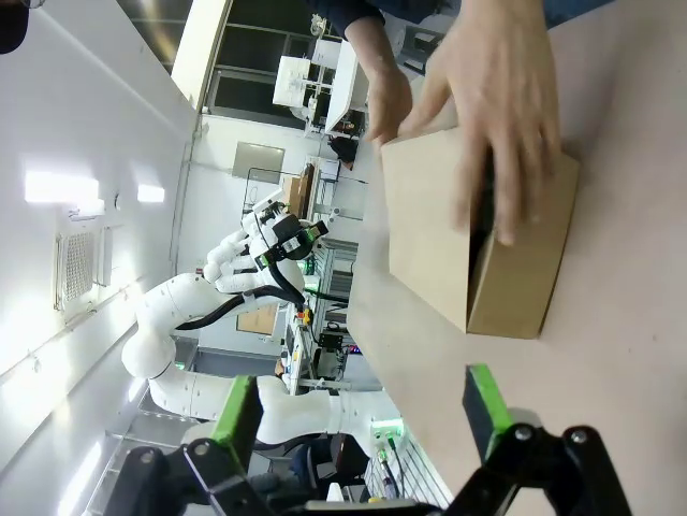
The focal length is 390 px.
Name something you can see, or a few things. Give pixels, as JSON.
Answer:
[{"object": "box", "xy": [451, 238]}]

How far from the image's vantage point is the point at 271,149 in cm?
573.0

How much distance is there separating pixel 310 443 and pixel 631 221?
2.800 m

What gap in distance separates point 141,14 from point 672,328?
19.819ft

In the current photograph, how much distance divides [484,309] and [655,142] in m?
0.215

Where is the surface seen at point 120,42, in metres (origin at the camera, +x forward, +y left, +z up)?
(2.385, 1.795, 1.785)

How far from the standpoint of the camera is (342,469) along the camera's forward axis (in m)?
2.098

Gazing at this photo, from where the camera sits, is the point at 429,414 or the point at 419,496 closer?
the point at 429,414

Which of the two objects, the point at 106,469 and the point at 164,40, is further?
the point at 164,40

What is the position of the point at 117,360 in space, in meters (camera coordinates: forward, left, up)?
(3.449, 2.340, -0.982)

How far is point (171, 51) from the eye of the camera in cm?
466.1

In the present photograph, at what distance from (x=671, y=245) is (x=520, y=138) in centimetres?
14.3

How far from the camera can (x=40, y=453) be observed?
1.870 metres

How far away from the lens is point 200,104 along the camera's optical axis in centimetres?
524.3

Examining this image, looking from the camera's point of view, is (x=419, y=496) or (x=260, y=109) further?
(x=260, y=109)

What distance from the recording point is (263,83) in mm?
5447

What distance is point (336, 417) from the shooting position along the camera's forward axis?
0.901 meters

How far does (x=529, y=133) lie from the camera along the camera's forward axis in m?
0.257
